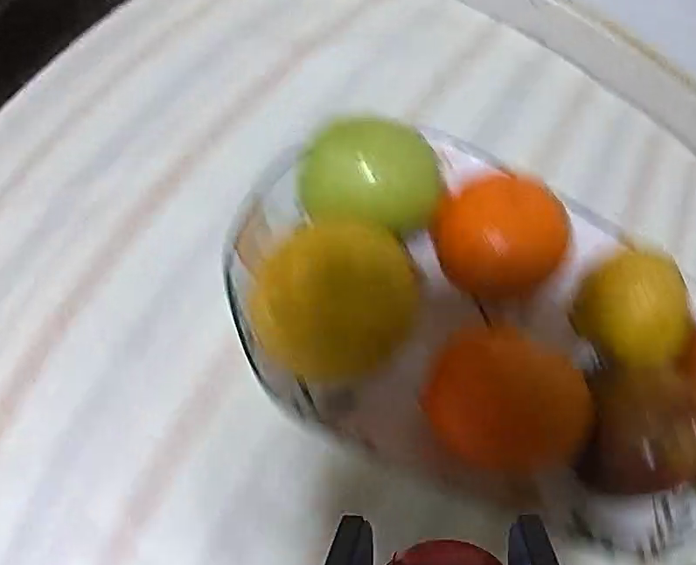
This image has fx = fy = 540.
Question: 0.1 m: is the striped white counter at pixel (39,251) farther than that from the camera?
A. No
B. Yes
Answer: B

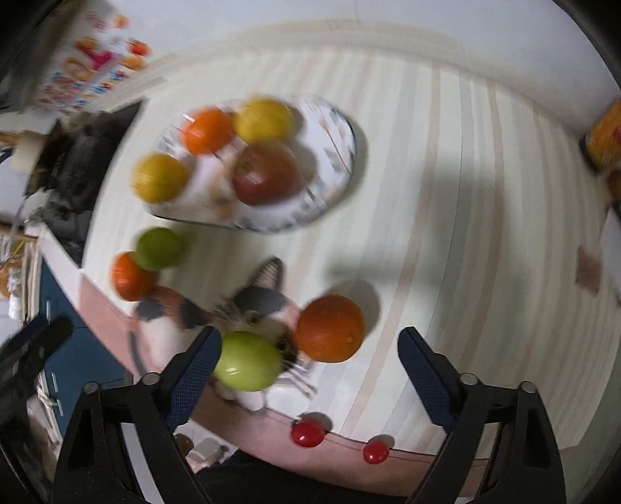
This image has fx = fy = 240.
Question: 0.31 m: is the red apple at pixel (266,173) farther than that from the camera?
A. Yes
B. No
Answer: B

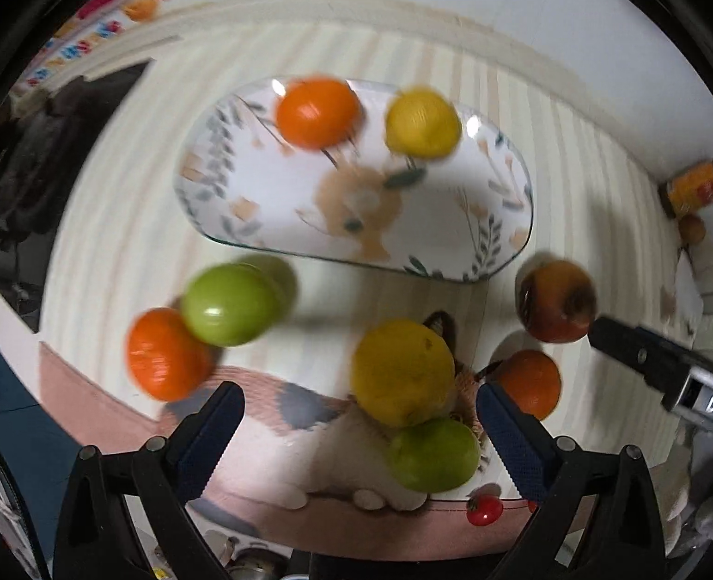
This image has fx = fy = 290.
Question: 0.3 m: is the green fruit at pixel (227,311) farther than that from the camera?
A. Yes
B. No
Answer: B

